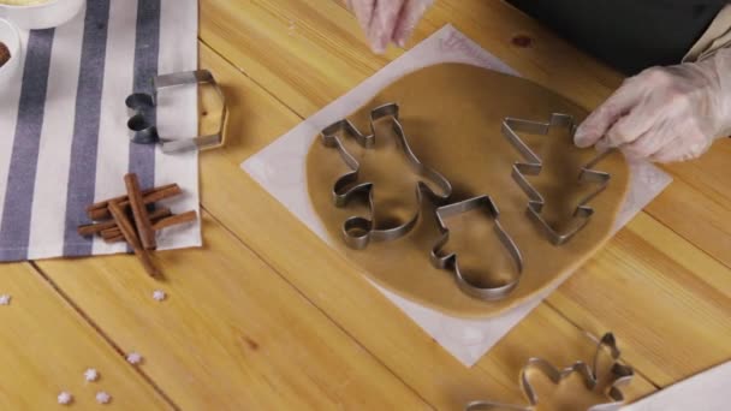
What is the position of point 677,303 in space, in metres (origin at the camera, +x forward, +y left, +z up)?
(0.75, -0.30, -0.10)

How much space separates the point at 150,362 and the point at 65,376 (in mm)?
73

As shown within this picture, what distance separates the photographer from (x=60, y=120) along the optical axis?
0.85 m

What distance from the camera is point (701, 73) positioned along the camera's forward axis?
2.63 ft

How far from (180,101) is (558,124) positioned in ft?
1.40

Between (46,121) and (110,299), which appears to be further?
(46,121)

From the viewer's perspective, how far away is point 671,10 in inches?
32.2

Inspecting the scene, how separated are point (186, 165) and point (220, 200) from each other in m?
0.06

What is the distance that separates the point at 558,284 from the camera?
0.75 m

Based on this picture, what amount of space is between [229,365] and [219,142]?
26 cm

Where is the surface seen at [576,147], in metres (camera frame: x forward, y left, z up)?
(0.85, -0.23, 0.06)

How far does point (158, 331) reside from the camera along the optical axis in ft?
2.28

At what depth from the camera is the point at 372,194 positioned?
79 centimetres

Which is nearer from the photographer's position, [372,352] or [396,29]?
[372,352]

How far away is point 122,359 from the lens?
0.68 metres

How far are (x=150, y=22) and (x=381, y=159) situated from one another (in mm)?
357

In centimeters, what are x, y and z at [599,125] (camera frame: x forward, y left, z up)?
(81, -25, 8)

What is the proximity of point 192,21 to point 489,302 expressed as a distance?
51 cm

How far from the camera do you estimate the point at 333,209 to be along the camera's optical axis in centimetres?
78

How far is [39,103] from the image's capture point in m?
0.86
